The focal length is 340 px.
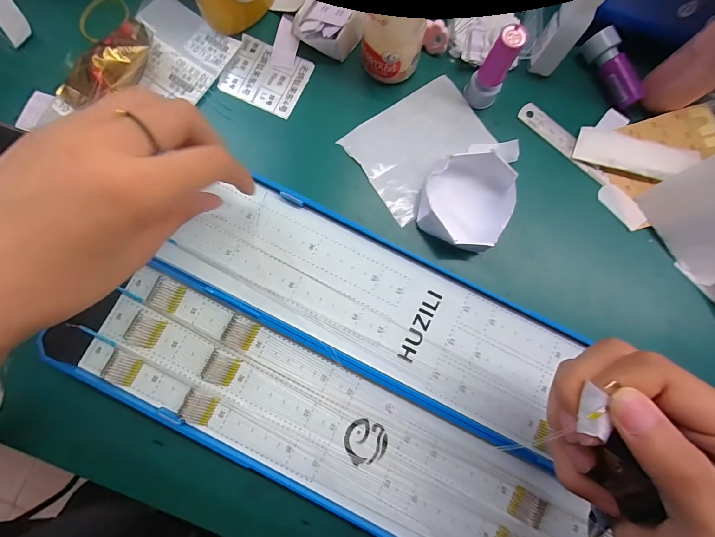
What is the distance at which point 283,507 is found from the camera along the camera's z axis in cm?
22.6

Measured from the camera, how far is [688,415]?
0.14 m

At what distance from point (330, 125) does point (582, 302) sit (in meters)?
0.23

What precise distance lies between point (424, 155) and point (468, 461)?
22.1 cm

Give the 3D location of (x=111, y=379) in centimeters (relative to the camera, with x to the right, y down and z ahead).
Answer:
(-16.3, 7.4, 22.5)

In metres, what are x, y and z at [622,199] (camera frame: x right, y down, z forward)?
(0.199, -0.052, 0.255)

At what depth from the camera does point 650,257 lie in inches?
9.78

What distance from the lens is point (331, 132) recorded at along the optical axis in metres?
0.27

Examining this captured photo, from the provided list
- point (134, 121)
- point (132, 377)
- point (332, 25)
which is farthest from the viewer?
point (332, 25)

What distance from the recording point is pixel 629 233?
9.98 inches

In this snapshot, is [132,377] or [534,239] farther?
[534,239]

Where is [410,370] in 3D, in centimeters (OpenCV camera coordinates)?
(3.6, 7.1, 23.5)

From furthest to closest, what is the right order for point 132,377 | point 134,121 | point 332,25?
point 332,25 > point 132,377 > point 134,121

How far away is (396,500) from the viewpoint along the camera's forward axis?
224 mm

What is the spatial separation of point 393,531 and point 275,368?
5.11 inches

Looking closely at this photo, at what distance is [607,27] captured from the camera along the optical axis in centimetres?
25.0

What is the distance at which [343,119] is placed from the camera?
26.7cm

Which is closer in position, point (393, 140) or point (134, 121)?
point (134, 121)

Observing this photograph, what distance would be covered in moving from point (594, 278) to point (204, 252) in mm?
282

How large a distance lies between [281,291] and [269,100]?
0.492ft

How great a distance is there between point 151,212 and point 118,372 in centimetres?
13.1

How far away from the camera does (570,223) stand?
0.26m

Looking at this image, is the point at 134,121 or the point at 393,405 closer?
the point at 134,121
